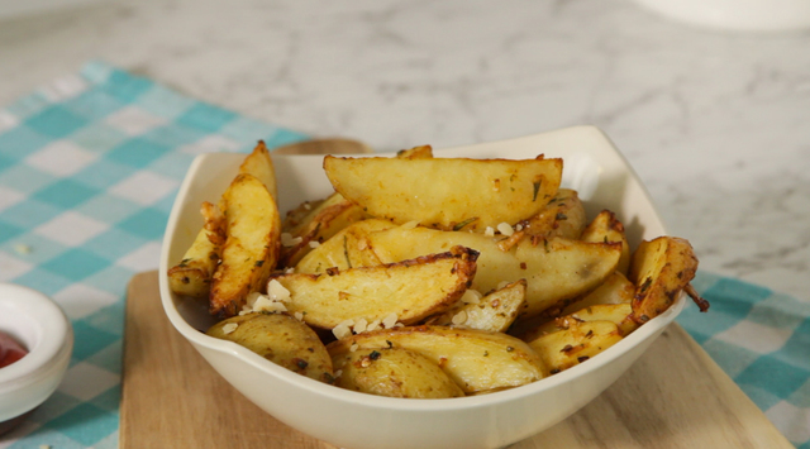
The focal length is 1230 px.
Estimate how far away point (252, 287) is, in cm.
43.5
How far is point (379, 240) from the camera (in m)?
0.439
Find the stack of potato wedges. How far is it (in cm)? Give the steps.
Position in the image: (425, 275)
Endpoints: (175, 267), (691, 278)
Apparent size = √((691 - 175)² + (278 - 267)²) = 516 px
Real size ≈ 18.2 cm
Distance = focal length · real size / apparent size = 1230 · 18.2 / 516 = 43.4 cm
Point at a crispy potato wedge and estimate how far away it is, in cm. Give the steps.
Position in the image: (520, 262)
Endpoints: (371, 239), (606, 277)
Apparent size = √((606 - 371)² + (277 - 239)²) = 238 px
Real size ≈ 8.4 cm
Distance = focal length · real size / apparent size = 1230 · 8.4 / 238 = 43.4 cm
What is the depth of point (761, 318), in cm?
56.1
